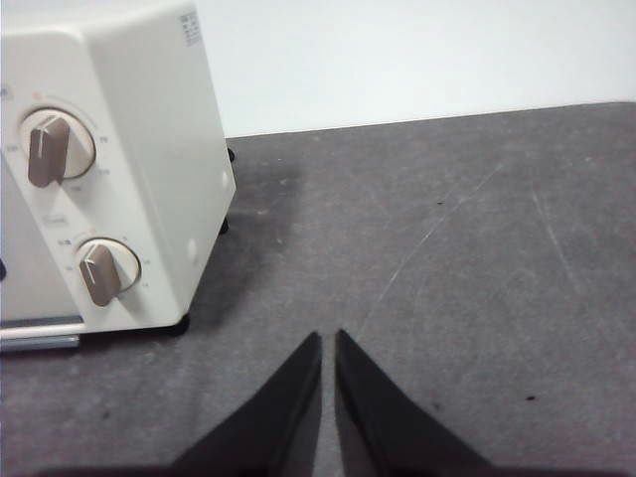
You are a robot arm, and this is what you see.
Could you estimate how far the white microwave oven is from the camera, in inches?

9.4 in

